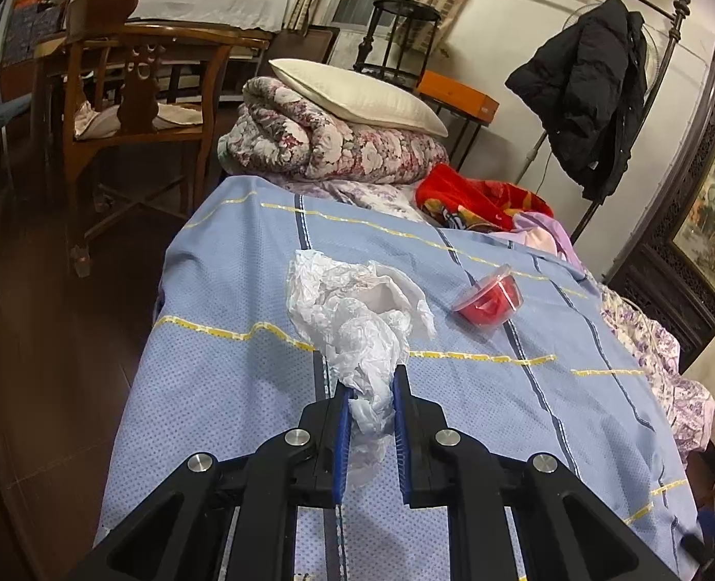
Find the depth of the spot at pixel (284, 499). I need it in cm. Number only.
5.6
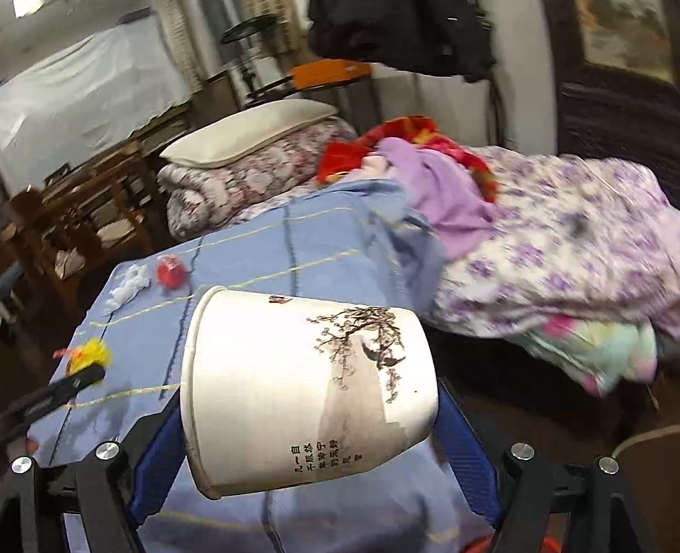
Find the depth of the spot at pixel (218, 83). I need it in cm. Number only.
237.5
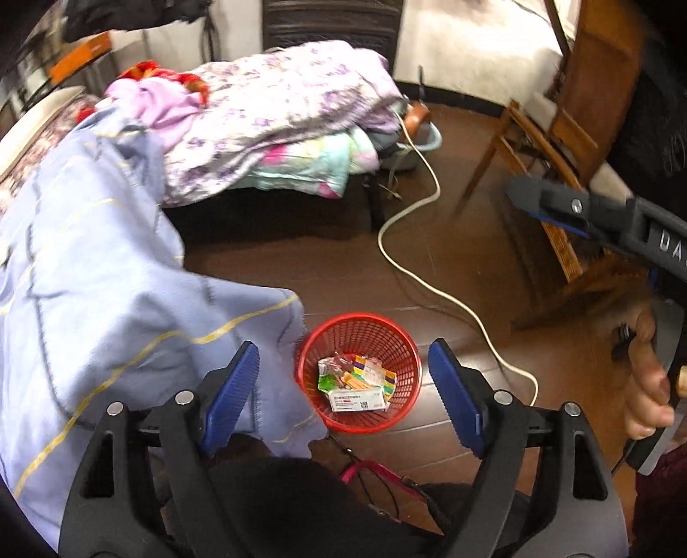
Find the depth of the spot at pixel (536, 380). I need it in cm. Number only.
57.9
